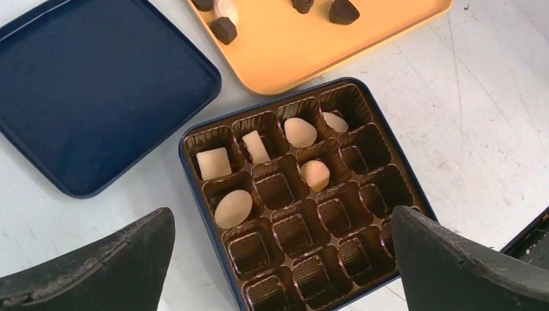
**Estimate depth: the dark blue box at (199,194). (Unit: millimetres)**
about 301 mm

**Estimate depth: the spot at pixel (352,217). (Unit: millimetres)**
about 345 mm

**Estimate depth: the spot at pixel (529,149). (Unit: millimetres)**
about 427 mm

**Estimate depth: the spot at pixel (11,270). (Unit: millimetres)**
about 310 mm

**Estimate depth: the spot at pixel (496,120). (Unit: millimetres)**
about 433 mm

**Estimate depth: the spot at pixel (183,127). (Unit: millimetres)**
about 372 mm

